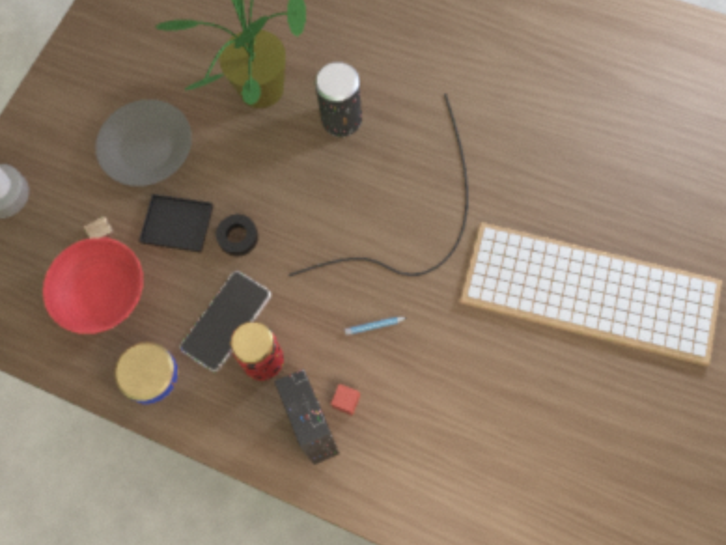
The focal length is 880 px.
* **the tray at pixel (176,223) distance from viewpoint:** 1.37 metres.
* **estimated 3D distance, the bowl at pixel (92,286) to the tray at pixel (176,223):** 0.16 metres.
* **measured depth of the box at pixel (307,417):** 1.08 metres.
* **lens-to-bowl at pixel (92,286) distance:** 1.34 metres.
